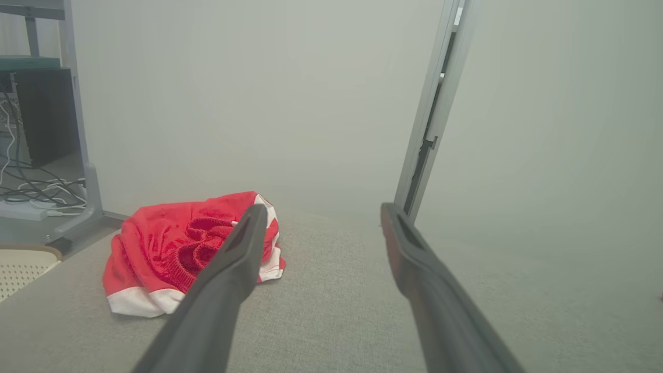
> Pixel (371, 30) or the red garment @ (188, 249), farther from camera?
Pixel (371, 30)
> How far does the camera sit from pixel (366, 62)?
69.9 cm
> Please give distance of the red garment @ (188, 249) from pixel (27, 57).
158.5 cm
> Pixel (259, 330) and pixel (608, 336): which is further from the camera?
Pixel (608, 336)
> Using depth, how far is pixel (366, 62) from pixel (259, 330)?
63.4 cm
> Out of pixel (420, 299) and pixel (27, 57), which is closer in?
Pixel (420, 299)
